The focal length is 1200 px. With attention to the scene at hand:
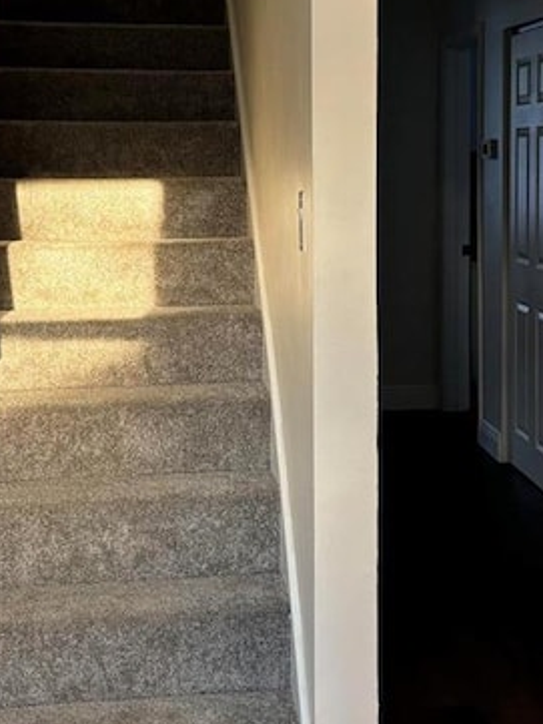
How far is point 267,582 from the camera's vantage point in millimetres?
2846

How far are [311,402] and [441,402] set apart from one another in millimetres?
4119

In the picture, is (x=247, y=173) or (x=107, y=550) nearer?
(x=107, y=550)

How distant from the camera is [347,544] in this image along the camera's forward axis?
2.35m

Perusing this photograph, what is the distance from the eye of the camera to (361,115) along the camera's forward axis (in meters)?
2.23

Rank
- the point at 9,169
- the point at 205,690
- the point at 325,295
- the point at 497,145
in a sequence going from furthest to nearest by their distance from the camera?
the point at 497,145
the point at 9,169
the point at 205,690
the point at 325,295

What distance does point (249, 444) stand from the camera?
306 centimetres

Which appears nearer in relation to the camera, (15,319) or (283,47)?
(283,47)

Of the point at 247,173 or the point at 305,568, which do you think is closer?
the point at 305,568

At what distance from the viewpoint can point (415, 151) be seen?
244 inches

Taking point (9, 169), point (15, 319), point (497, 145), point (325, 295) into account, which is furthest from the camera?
point (497, 145)

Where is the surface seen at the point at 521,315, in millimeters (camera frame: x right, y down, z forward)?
(1075, -198, 5097)

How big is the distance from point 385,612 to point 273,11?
1.83 metres

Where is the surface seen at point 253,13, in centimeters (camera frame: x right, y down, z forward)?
(-6, -105, 352)

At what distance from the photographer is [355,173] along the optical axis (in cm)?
225

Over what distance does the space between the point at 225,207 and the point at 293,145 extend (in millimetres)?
1148

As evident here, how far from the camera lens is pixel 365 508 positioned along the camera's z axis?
234 centimetres

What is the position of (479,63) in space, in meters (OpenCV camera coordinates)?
(0.98, -1.40, 5.47)

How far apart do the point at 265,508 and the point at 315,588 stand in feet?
1.75

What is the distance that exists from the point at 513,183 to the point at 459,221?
3.76ft

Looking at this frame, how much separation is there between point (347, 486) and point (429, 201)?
4105 mm

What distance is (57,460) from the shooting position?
302cm

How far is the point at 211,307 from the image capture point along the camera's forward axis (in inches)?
135
